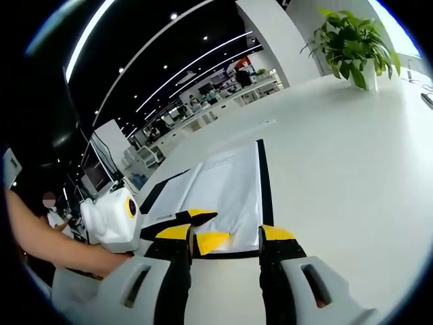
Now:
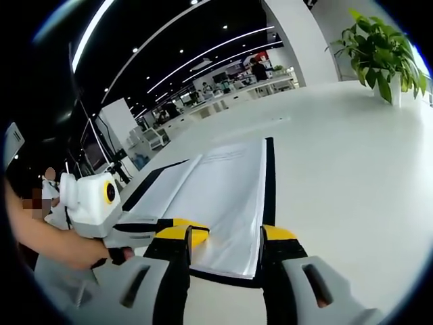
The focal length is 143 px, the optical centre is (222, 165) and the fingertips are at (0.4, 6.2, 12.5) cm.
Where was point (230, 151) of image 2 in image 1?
[227, 156]
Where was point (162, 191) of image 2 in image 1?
[170, 201]
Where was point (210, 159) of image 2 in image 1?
[210, 165]
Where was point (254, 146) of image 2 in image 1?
[247, 149]
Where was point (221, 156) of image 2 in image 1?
[220, 161]
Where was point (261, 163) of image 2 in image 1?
[255, 165]
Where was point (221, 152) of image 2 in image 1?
[219, 158]
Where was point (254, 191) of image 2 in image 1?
[252, 191]
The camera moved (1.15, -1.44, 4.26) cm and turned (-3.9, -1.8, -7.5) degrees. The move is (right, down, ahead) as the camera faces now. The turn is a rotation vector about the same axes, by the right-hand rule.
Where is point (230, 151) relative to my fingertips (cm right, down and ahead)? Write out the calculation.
Same point in image 1: (227, 156)
Lens distortion: small
With the camera's turn undone = (227, 156) rotated by (3.9, 1.8, 7.5) degrees = (233, 147)
Parallax in y = 147 - 151 = -4 px, too small to triangulate
Depth ≈ 35.0 cm
Right of the camera = (x - centre x) * depth / focal length = (230 - 222) * 35.0 / 143 = 2.0 cm
Down from the camera = (y - centre y) * depth / focal length = (151 - 165) * 35.0 / 143 = -3.4 cm
From the fingertips = (right, down, depth) - fingertips = (2.0, -3.4, 35.0) - (0.4, 6.2, 12.5) = (1.6, -9.6, 22.5) cm
Would the fingertips close on that exact spot? no
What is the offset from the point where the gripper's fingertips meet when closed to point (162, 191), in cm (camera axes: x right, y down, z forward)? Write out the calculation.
Same point in image 1: (170, 201)
Lens distortion: too large to triangulate
Depth ≈ 34.0 cm
Right of the camera ≈ -15.3 cm
Down from the camera ≈ 6.7 cm
From the fingertips = (right, down, depth) - fingertips = (-15.3, 6.7, 34.0) - (0.4, 6.2, 12.5) = (-15.7, 0.5, 21.5) cm
Would the fingertips close on that exact spot? no
